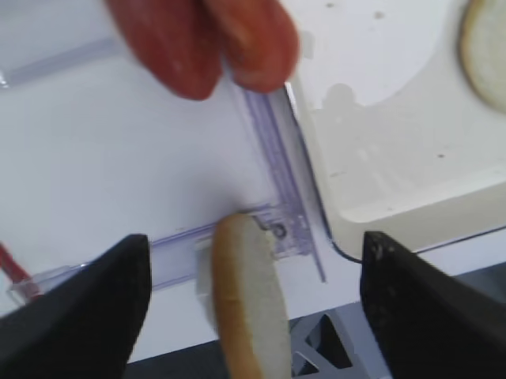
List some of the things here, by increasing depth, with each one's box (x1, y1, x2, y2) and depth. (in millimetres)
1. red sausage: [106, 0, 221, 100], 120 mm
2. red sausage: [204, 0, 299, 92], 131 mm
3. beige round slice: [212, 215, 291, 379], 155 mm
4. beige round slice: [461, 0, 506, 113], 188 mm
5. clear plastic tray: [0, 0, 318, 298], 199 mm
6. white rectangular tray: [284, 0, 506, 258], 212 mm
7. red stick: [0, 242, 40, 301], 234 mm

